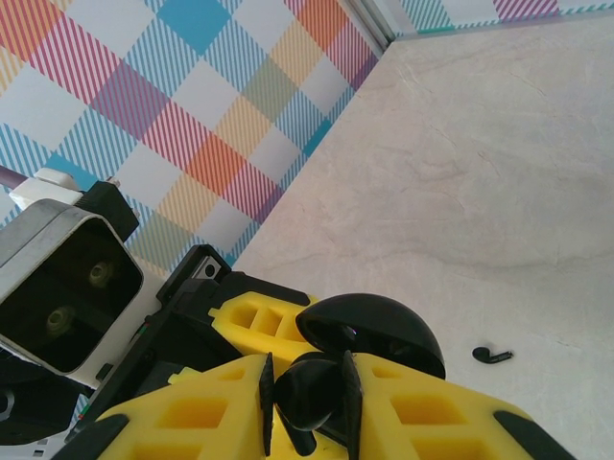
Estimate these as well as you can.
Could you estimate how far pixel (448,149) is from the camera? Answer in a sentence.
From where the picture was taken, pixel (448,149) is about 0.504 m away.
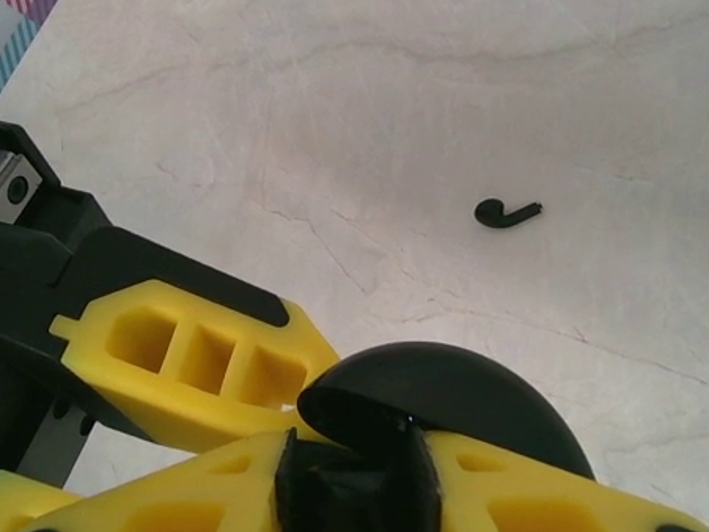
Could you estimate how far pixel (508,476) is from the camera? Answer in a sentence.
From where the picture was taken, pixel (508,476) is about 0.075 m away.
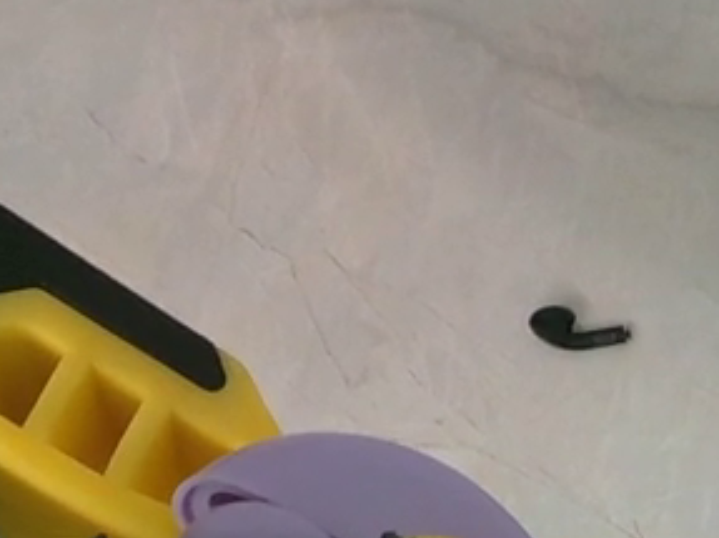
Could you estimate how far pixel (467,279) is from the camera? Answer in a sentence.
From where the picture was taken, pixel (467,279) is about 0.377 m away.
